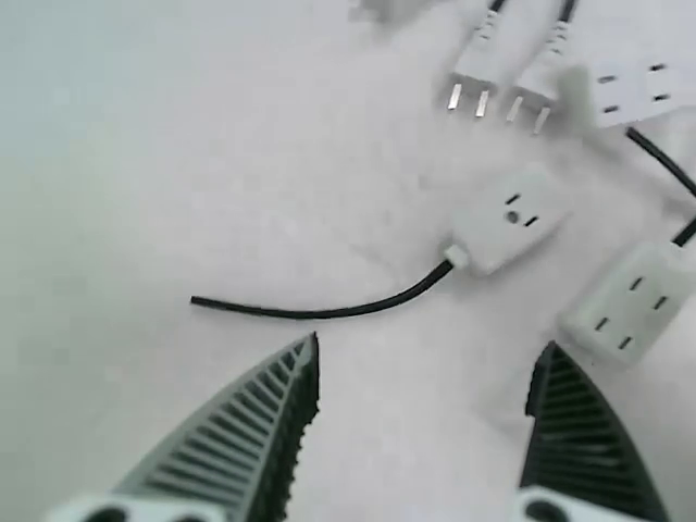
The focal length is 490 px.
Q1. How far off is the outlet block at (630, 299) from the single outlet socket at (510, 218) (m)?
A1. About 0.064 m apart.

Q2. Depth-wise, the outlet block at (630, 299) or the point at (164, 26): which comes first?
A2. The outlet block at (630, 299) is nearer the lens.

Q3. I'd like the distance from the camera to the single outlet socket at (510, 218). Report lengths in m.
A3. I'd say 0.215 m.

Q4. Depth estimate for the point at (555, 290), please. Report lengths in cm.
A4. Maybe 22.3 cm.

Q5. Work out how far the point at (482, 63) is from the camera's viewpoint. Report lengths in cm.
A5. The depth is 23.1 cm.

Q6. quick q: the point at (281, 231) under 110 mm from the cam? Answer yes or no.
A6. no

